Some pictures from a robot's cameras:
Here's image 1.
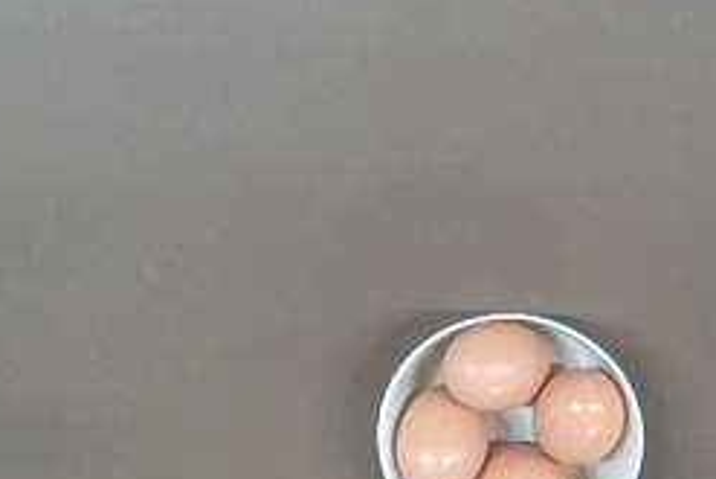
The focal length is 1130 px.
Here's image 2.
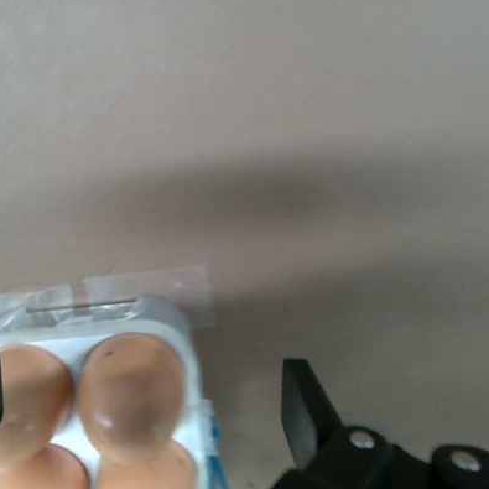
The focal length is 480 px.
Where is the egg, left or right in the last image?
left
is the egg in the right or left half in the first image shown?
right
